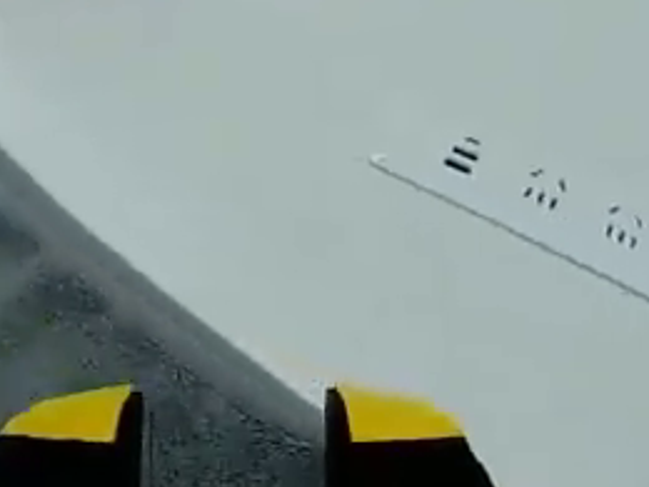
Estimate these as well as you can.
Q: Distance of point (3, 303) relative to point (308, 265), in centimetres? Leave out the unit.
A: 12.1
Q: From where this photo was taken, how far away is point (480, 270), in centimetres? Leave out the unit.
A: 20.0
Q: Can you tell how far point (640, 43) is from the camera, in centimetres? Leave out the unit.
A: 31.8
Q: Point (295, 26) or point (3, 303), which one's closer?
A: point (3, 303)
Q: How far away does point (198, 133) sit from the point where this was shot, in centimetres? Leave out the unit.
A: 25.0
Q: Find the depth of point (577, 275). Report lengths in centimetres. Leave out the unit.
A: 19.7
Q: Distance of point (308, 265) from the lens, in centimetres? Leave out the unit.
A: 20.1
